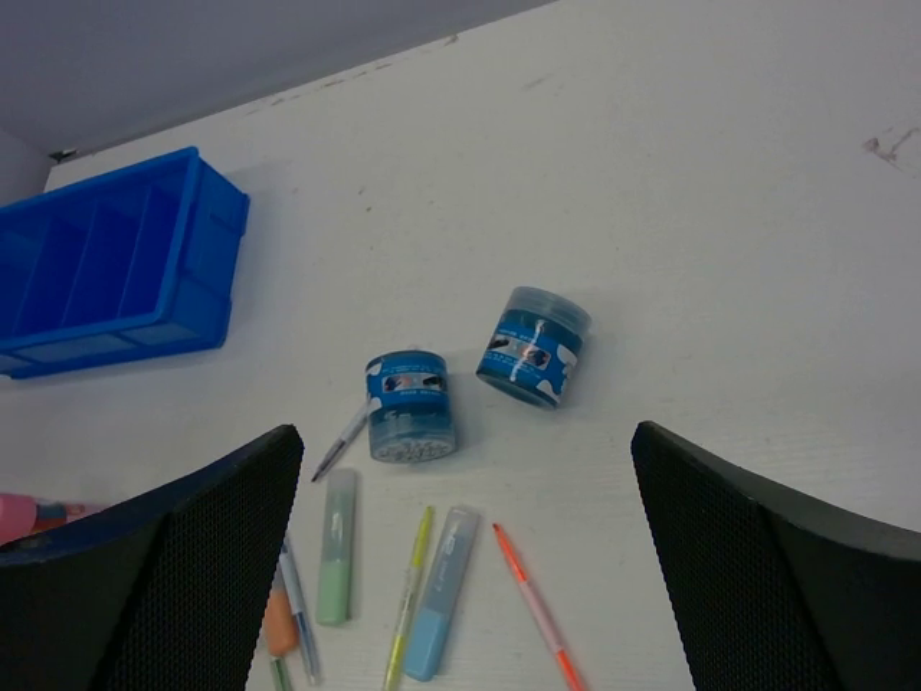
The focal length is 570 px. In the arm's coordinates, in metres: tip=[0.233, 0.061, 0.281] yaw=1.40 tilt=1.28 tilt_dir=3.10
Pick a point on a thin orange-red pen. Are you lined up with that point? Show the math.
Thin orange-red pen: at (549, 629)
Where the gripper would land, going straight down: (623, 516)
Gap right in the picture ≈ -0.055 m
Gap up in the picture ≈ -0.072 m
Picture right, in the arm's axes = (cos(yaw), sin(yaw)) = (cos(1.40), sin(1.40)) = (0.170, 0.985)
Picture up, in the arm's axes = (-sin(yaw), cos(yaw)) = (-0.985, 0.170)
Move = gap right × picture right + gap up × picture up = -0.055 × (0.170, 0.985) + (-0.072) × (-0.985, 0.170) = (0.062, -0.066) m
Goal = tip + move = (0.233, 0.061) + (0.062, -0.066) = (0.295, -0.005) m
Length of the move = √(0.062² + (-0.066)²) = 0.091 m
Lined up (within 0.02 m)? 0.091 ≥ 0.02, so no
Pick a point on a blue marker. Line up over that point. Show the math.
Blue marker: at (446, 576)
Where the gripper would land, going straight down: (623, 516)
Gap right in the picture ≈ -0.124 m
Gap up in the picture ≈ -0.039 m
Picture right, in the arm's axes = (cos(yaw), sin(yaw)) = (cos(1.40), sin(1.40)) = (0.170, 0.985)
Picture up, in the arm's axes = (-sin(yaw), cos(yaw)) = (-0.985, 0.170)
Move = gap right × picture right + gap up × picture up = -0.124 × (0.170, 0.985) + (-0.039) × (-0.985, 0.170) = (0.017, -0.129) m
Goal = tip + move = (0.233, 0.061) + (0.017, -0.129) = (0.250, -0.068) m
Length of the move = √(0.017² + (-0.129)²) = 0.130 m
Lined up before the move (within 0.02 m)? 0.130 ≥ 0.02, so no
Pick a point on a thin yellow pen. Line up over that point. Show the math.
Thin yellow pen: at (413, 575)
Where the gripper would land, going straight down: (623, 516)
Gap right in the picture ≈ -0.156 m
Gap up in the picture ≈ -0.038 m
Picture right, in the arm's axes = (cos(yaw), sin(yaw)) = (cos(1.40), sin(1.40)) = (0.170, 0.985)
Picture up, in the arm's axes = (-sin(yaw), cos(yaw)) = (-0.985, 0.170)
Move = gap right × picture right + gap up × picture up = -0.156 × (0.170, 0.985) + (-0.038) × (-0.985, 0.170) = (0.011, -0.160) m
Goal = tip + move = (0.233, 0.061) + (0.011, -0.160) = (0.244, -0.099) m
Length of the move = √(0.011² + (-0.160)²) = 0.160 m
Lined up before the move (within 0.02 m)? 0.160 ≥ 0.02, so no
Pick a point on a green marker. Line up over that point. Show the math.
Green marker: at (340, 481)
Where the gripper would land, going straight down: (623, 516)
Gap right in the picture ≈ -0.223 m
Gap up in the picture ≈ 0.034 m
Picture right, in the arm's axes = (cos(yaw), sin(yaw)) = (cos(1.40), sin(1.40)) = (0.170, 0.985)
Picture up, in the arm's axes = (-sin(yaw), cos(yaw)) = (-0.985, 0.170)
Move = gap right × picture right + gap up × picture up = -0.223 × (0.170, 0.985) + 0.034 × (-0.985, 0.170) = (-0.071, -0.214) m
Goal = tip + move = (0.233, 0.061) + (-0.071, -0.214) = (0.162, -0.153) m
Length of the move = √((-0.071)² + (-0.214)²) = 0.225 m
Lined up before the move (within 0.02 m)? 0.225 ≥ 0.02, so no
